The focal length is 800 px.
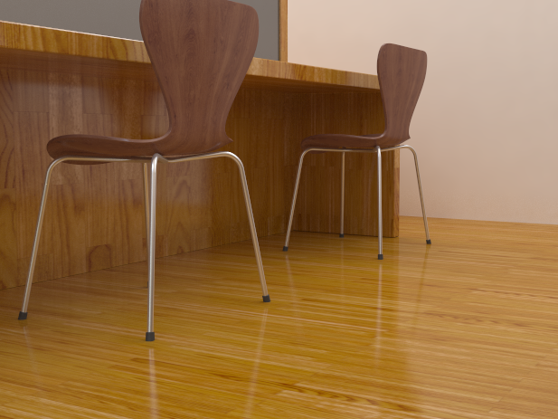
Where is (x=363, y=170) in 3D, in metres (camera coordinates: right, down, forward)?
(0.33, -0.15, 3.09)

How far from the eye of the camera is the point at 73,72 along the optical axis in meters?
2.17

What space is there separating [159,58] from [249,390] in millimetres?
688

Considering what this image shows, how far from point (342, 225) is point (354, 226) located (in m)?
0.10

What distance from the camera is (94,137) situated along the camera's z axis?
1.64 metres

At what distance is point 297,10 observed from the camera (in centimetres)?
407

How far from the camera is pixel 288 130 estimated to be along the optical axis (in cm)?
322

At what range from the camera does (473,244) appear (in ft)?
9.35

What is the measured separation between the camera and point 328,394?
1.24m

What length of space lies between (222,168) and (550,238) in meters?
1.27

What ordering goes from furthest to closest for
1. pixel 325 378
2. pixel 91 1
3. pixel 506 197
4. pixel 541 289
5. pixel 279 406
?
pixel 506 197, pixel 91 1, pixel 541 289, pixel 325 378, pixel 279 406

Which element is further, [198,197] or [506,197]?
[506,197]

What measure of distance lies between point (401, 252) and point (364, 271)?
15.7 inches

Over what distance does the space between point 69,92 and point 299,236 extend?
1154mm

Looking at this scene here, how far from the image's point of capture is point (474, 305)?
1.86 meters

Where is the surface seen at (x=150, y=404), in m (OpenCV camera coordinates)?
(-0.19, 0.29, 1.21)

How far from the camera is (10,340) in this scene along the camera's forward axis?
1.60 metres

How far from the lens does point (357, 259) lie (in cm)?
254

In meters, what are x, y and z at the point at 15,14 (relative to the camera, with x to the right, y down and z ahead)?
(-0.69, -0.51, 2.15)

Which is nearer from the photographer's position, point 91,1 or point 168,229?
point 91,1

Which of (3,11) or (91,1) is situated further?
(91,1)

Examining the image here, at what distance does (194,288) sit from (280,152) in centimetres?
118

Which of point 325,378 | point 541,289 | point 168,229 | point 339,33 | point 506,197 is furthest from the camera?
point 339,33
